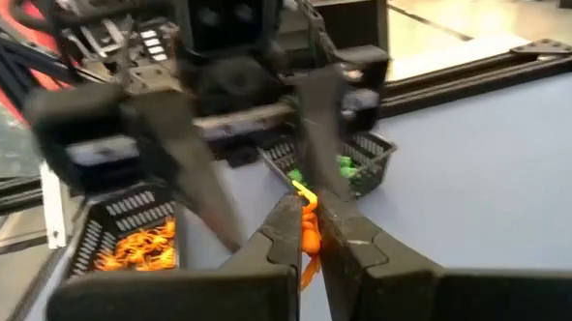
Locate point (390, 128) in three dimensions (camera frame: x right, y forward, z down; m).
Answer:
(0.143, 0.434, -0.045)

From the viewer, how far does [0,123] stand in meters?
1.837

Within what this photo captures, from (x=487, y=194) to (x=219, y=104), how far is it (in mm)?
280

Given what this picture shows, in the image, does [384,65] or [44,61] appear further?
[44,61]

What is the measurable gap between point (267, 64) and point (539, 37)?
292.0 centimetres

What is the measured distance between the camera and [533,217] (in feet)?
0.923

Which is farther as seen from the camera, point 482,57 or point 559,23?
point 559,23

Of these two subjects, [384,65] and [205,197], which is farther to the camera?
[384,65]

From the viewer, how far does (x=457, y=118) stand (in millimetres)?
417

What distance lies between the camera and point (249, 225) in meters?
0.352

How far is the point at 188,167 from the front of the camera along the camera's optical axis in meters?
0.127

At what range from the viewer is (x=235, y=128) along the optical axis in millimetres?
176

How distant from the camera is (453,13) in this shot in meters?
3.130

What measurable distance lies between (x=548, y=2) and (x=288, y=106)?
3.658 meters

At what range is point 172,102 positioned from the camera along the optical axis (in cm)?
13.9

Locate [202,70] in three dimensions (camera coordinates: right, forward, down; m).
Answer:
(-0.044, 0.165, -0.048)

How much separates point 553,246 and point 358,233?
0.902ft
